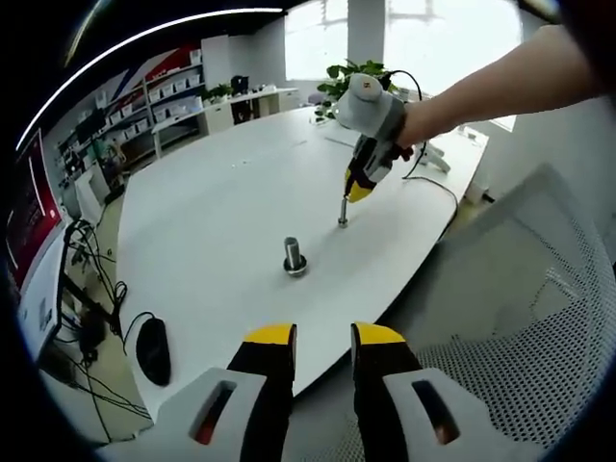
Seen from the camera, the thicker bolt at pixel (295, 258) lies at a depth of 0.29 m.
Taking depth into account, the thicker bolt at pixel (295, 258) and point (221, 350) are 0.17 m apart.
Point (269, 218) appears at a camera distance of 0.41 m.
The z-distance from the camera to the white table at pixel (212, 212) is 0.43 m.
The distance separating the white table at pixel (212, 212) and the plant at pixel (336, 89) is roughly 0.82 m.
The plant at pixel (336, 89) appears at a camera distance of 0.81 m.
